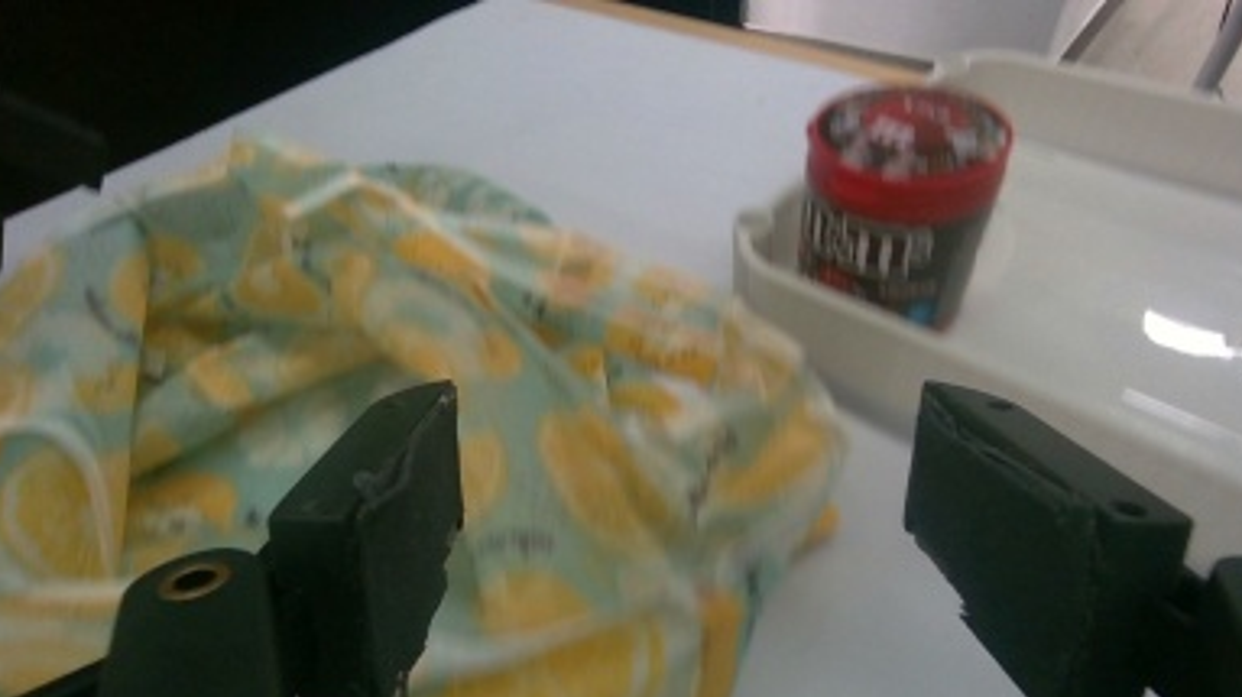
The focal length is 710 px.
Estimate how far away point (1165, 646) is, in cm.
6.6
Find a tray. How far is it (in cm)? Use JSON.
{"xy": [1220, 179], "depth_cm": 30.7}
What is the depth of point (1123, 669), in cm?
6.9
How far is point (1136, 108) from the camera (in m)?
0.314
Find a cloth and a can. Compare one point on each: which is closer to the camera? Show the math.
Cloth: at (562, 478), depth ~ 18.9 cm
Can: at (909, 202), depth ~ 22.2 cm
Depths: 18.9 < 22.2
Closer to the camera: cloth
